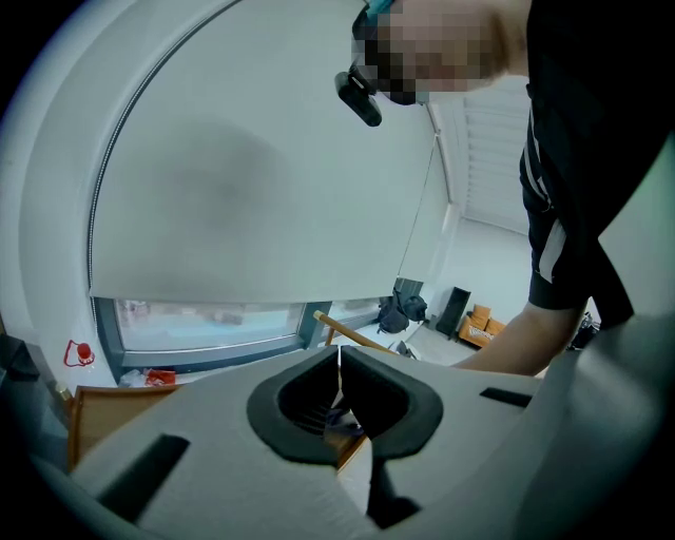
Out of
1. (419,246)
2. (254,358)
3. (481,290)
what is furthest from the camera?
(481,290)

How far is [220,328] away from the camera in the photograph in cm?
68.0

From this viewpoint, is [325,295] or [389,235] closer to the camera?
[325,295]

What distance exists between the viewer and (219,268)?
0.382 m

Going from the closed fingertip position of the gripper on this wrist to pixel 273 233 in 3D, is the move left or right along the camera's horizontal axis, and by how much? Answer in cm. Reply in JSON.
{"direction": "left", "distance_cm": 21.0}

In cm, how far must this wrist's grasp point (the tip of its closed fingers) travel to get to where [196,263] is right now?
43.9

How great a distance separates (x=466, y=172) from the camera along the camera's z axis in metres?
2.283

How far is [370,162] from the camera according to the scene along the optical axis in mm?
715

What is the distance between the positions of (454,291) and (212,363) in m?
4.457

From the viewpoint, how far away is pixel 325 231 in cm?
63.5

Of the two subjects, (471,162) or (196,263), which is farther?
(471,162)

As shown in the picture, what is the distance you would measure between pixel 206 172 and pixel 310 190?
1.079 ft

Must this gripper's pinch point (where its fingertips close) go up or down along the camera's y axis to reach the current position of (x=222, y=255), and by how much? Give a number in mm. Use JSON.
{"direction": "up", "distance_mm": 90}

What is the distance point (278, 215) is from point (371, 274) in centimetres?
73.1

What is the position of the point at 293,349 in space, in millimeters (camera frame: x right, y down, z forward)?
(-251, 458, 832)

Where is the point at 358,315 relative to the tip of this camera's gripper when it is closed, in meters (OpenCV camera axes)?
(0.195, 0.421, 1.458)

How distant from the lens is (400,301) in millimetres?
1641

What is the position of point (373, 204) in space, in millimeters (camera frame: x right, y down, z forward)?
(198, -358, 832)

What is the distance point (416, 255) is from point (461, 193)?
2635 mm

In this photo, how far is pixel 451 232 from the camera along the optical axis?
2926mm

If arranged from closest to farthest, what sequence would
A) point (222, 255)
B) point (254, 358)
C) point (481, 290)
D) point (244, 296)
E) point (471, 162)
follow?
point (222, 255), point (244, 296), point (254, 358), point (471, 162), point (481, 290)

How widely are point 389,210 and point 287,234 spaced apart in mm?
745

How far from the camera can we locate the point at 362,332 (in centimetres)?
136.1

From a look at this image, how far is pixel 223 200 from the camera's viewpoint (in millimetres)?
340

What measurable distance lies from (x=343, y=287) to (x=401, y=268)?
867mm

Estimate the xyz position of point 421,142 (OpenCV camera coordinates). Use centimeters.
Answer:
(76.3, -115.7, 113.7)

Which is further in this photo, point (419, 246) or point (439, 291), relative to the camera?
point (439, 291)
